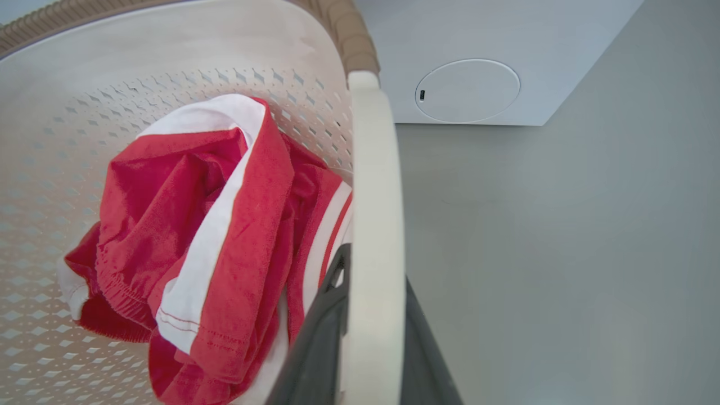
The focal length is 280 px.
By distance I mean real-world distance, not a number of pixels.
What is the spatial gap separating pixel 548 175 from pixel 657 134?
0.124 m

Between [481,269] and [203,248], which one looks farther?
[481,269]

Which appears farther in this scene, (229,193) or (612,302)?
(612,302)

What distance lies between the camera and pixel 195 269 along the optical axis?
138 millimetres

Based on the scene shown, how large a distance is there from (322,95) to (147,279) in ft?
0.522

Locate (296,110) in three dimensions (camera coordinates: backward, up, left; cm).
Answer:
(-17.8, 7.4, 4.1)

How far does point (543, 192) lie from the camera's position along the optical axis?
0.309m

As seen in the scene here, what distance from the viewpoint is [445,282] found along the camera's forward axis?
319mm

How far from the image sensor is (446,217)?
1.092 ft

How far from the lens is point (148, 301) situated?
0.556 feet

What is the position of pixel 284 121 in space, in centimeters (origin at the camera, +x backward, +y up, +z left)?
(-18.9, 7.2, 5.2)

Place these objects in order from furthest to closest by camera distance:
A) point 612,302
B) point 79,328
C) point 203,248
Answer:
point 612,302 → point 79,328 → point 203,248

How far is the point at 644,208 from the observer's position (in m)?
0.276

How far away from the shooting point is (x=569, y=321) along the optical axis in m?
0.273

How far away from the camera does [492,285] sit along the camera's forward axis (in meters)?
0.305

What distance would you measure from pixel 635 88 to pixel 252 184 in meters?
0.429

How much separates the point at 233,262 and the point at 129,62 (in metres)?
0.150

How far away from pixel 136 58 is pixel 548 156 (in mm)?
391

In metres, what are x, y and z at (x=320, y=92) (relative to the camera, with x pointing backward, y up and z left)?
(-0.157, 0.076, 0.023)

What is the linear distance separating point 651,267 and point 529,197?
134 millimetres

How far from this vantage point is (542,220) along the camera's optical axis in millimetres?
304

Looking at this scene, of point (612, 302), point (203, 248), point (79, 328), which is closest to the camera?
point (203, 248)

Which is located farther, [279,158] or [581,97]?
[581,97]
